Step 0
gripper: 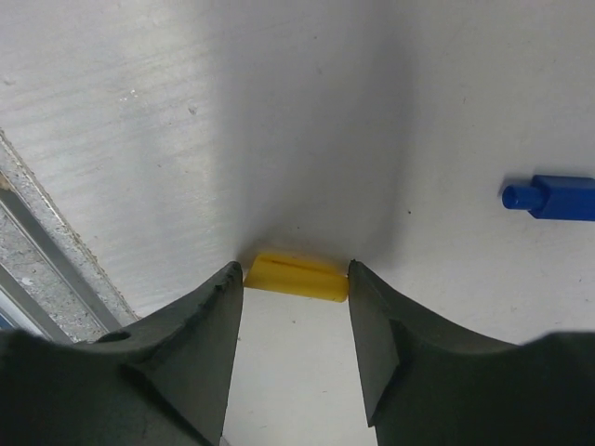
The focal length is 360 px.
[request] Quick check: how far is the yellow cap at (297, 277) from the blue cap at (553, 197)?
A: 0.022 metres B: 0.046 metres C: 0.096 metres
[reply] C: 0.096 metres
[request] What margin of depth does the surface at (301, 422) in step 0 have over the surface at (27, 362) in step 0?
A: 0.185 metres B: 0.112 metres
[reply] A: 0.185 metres
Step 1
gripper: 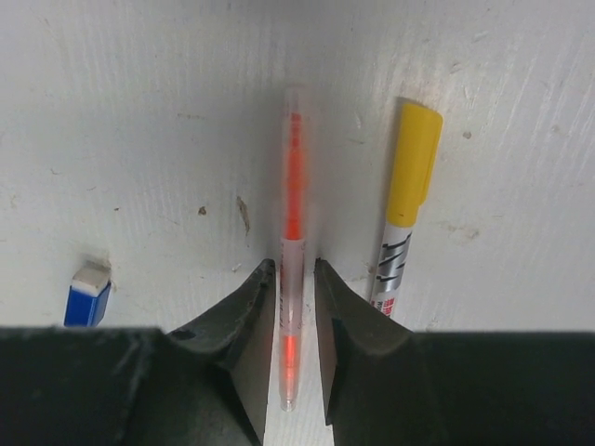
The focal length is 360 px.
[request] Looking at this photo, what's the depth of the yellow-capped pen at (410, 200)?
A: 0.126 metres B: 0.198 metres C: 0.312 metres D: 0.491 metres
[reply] A: 0.126 metres
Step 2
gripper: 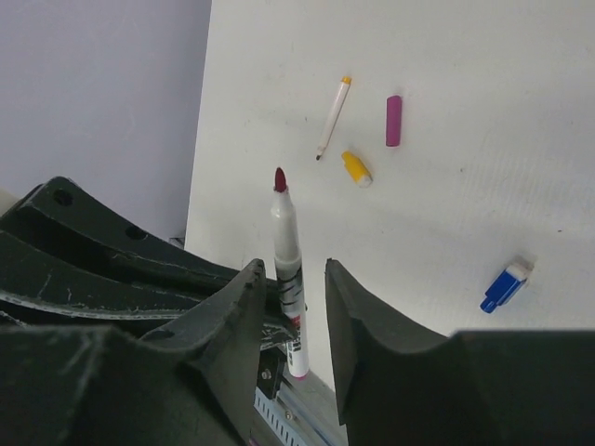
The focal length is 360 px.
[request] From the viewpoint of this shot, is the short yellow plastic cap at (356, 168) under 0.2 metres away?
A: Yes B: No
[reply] B: No
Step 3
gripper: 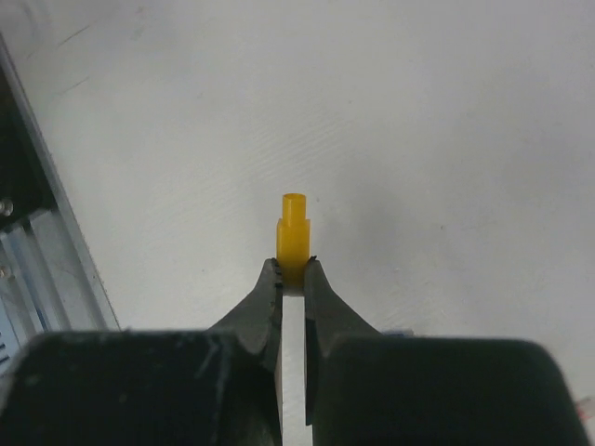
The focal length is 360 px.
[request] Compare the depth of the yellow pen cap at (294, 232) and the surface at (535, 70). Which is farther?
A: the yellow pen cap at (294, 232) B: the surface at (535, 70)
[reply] B: the surface at (535, 70)
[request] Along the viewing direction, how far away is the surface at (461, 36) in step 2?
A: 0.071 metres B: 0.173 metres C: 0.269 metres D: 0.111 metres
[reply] C: 0.269 metres
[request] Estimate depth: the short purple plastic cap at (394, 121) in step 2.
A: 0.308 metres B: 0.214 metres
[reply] A: 0.308 metres
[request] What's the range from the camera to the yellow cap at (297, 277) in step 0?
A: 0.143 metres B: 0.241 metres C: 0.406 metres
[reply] A: 0.143 metres
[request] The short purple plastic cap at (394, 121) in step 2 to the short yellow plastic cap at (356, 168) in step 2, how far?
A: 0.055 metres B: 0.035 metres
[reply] A: 0.055 metres
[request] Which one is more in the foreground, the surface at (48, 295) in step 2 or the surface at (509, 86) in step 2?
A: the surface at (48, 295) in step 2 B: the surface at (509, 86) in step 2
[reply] A: the surface at (48, 295) in step 2
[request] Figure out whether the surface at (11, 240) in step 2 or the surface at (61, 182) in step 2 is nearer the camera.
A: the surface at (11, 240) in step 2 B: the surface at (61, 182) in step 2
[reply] A: the surface at (11, 240) in step 2
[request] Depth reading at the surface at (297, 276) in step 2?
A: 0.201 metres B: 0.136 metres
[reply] B: 0.136 metres
